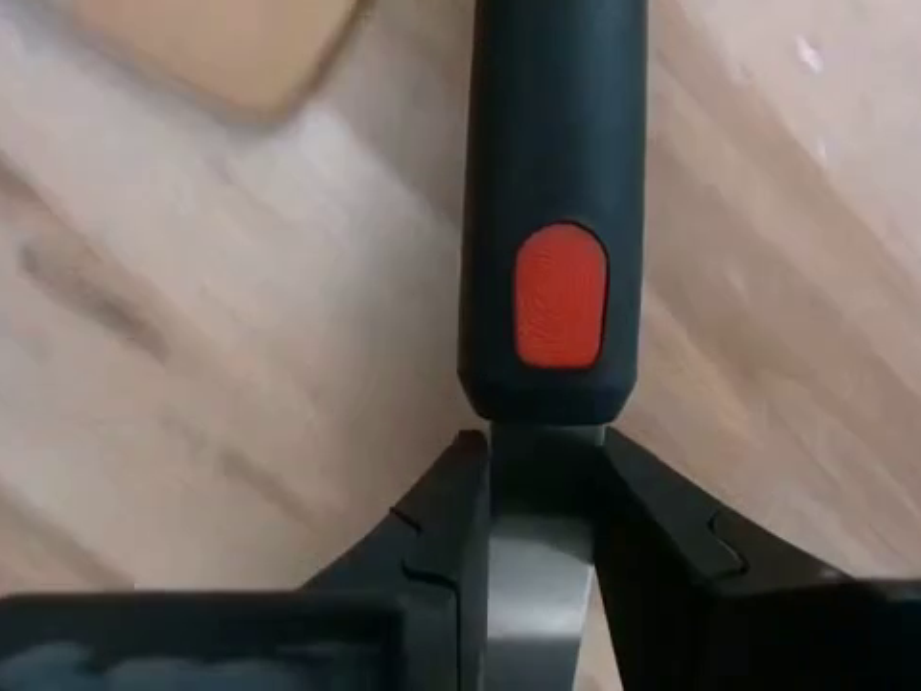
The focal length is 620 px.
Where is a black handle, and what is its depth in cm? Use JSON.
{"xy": [551, 288], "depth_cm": 8.5}
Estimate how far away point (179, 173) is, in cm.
10.8
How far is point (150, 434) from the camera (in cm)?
11.3
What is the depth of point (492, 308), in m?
0.086
